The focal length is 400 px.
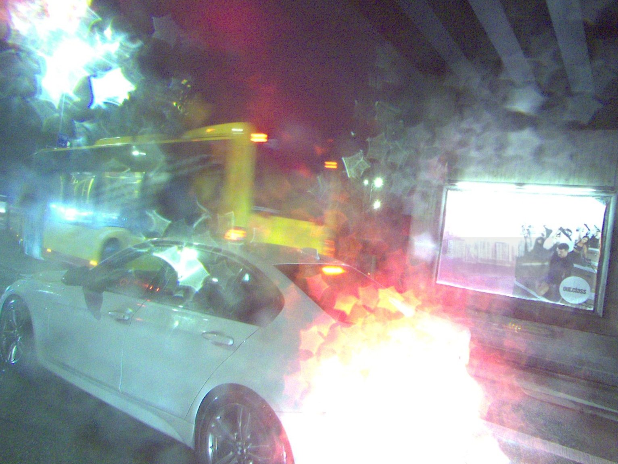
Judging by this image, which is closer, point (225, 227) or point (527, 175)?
point (225, 227)

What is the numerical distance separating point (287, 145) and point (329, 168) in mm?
1222

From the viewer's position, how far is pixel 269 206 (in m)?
5.99

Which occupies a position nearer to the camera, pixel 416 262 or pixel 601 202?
pixel 601 202

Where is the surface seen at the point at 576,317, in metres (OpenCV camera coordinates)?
(6.26, 1.93, 9.04)

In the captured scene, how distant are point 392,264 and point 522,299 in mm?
4520

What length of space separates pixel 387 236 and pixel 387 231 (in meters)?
0.40

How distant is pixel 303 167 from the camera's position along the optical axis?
6.49 meters

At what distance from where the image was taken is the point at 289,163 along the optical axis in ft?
20.3

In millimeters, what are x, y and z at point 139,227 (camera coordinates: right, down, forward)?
(-3162, -73, 7578)

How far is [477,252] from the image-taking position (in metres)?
10.2

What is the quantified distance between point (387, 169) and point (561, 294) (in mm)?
28740

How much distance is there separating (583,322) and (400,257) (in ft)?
19.0

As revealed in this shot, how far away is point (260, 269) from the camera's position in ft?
8.33

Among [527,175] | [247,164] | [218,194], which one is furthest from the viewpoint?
[527,175]

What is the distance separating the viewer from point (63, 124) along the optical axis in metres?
25.2

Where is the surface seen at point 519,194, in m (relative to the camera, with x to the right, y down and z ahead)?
(5.27, -0.91, 9.80)

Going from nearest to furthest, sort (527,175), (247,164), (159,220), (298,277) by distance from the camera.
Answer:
(298,277) < (247,164) < (159,220) < (527,175)

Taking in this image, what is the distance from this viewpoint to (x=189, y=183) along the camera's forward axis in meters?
6.60

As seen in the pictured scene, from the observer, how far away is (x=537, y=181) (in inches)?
381

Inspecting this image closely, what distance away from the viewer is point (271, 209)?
601cm

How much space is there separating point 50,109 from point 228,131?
78.7 ft

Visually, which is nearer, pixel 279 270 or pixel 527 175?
pixel 279 270
